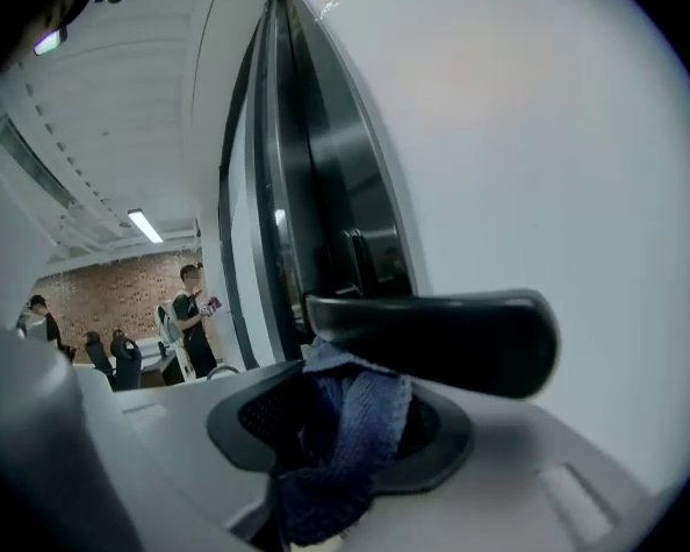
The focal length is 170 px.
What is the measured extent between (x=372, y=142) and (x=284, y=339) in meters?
0.192

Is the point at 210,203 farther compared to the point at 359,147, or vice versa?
the point at 210,203

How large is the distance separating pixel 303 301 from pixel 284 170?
12.3cm

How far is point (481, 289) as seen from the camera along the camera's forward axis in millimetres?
82

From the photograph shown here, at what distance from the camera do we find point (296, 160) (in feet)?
0.494

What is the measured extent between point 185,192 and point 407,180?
311.6 cm

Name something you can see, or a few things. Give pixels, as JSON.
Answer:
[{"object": "bunched blue cloth", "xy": [343, 444]}, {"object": "brick wall", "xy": [101, 294]}, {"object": "door handle", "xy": [433, 328]}]

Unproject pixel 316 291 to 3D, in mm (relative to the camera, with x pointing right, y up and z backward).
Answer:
(-24, -13, -148)

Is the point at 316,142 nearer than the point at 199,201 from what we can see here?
Yes

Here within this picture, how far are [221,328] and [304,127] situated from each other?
2954 mm

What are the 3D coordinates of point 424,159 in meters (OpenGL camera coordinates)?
(0.049, 0.072, -0.092)

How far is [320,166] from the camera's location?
0.148m

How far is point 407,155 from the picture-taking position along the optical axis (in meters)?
0.099

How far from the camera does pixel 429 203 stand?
96 millimetres

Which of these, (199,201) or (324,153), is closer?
(324,153)

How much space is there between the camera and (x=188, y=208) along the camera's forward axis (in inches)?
88.63

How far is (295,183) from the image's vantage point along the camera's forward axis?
14.8cm

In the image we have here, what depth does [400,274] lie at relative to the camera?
4.26 inches
